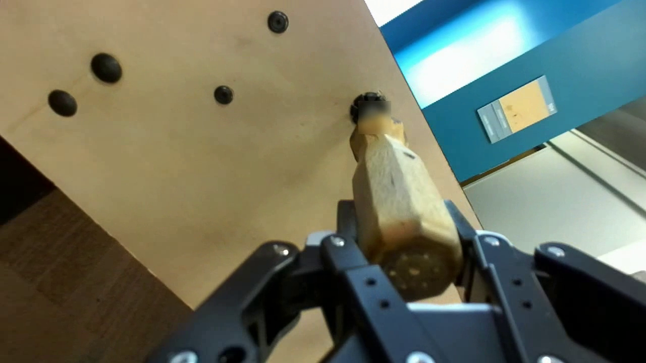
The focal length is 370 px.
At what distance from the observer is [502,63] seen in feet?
6.474

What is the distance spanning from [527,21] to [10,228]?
104.38 inches

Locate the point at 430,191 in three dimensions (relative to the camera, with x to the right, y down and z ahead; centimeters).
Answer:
(4.1, 0.4, 14.6)

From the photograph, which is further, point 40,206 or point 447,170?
point 40,206

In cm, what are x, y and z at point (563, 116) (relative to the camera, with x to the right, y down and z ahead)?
(131.6, -37.1, 205.5)

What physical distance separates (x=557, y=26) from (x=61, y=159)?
229.1 cm

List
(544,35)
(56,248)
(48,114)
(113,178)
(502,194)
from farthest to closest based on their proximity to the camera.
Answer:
(502,194)
(544,35)
(56,248)
(113,178)
(48,114)

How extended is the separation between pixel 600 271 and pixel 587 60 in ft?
7.438

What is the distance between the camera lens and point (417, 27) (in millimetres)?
3756

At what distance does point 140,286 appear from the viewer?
1.162 metres

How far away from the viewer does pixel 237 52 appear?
0.866ft

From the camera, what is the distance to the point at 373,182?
0.154 metres

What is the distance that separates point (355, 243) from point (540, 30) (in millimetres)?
2372

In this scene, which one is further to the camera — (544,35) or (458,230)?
(544,35)

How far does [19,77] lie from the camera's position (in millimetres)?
274

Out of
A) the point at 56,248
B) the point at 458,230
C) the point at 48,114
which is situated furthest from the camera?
the point at 56,248

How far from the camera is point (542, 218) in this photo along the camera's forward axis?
13.781 ft

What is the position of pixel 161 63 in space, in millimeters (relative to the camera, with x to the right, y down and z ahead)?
(-119, -87, 268)

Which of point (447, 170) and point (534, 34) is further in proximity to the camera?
point (534, 34)

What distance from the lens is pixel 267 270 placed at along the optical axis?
0.108 m

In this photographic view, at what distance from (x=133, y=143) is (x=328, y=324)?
0.822ft

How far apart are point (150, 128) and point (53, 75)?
74mm

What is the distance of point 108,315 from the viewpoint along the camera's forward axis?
3.365 ft
